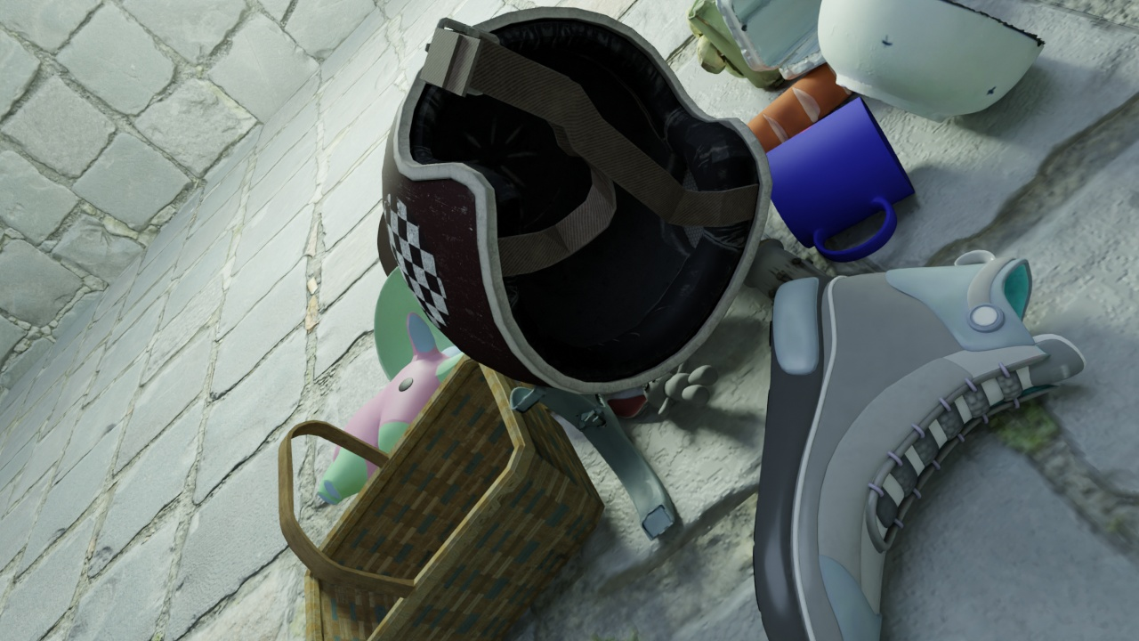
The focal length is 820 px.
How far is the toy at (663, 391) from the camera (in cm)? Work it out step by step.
Opposite edges: (608, 404), (718, 376)
Real span ≈ 8.7 cm
Span in the image = √((718 − 608)² + (404 − 376)²) = 114 px
Depth = focal length × real span / span in the image = 820 × 8.7 / 114 = 62.6 cm
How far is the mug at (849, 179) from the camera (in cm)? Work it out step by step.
Opposite edges: (800, 132), (875, 252)
Real span ≈ 10.3 cm
Span in the image = √((875 − 800)² + (252 − 132)²) = 142 px
Depth = focal length × real span / span in the image = 820 × 10.3 / 142 = 59.5 cm
